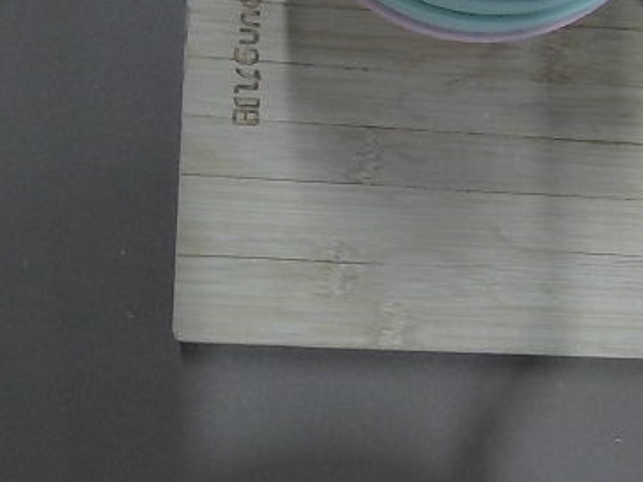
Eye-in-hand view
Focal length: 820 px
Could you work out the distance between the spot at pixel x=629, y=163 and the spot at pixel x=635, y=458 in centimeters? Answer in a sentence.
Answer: Measured in 3D, the distance from the spot at pixel x=629, y=163 to the spot at pixel x=635, y=458 is 12 centimeters.
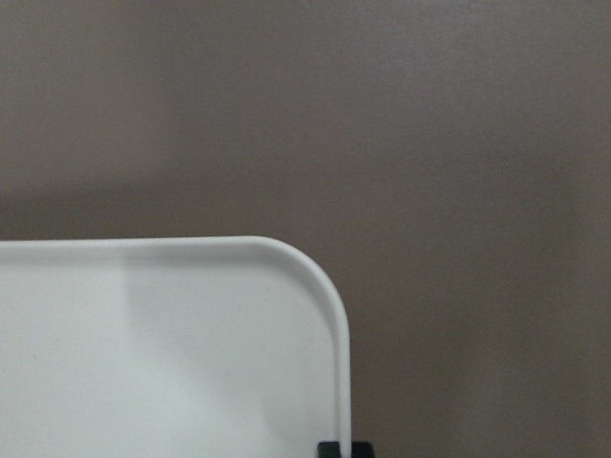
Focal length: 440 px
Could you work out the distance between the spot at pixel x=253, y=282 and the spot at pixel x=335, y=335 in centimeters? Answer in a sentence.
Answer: Measured in 3D, the distance from the spot at pixel x=253, y=282 to the spot at pixel x=335, y=335 is 4 centimeters.
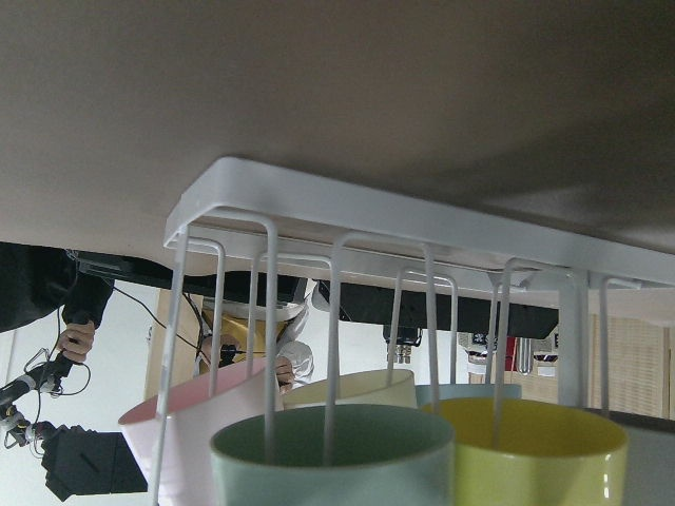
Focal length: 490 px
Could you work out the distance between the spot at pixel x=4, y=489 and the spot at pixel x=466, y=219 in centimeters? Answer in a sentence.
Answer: Measured in 3D, the distance from the spot at pixel x=4, y=489 to the spot at pixel x=466, y=219 is 251 centimeters.
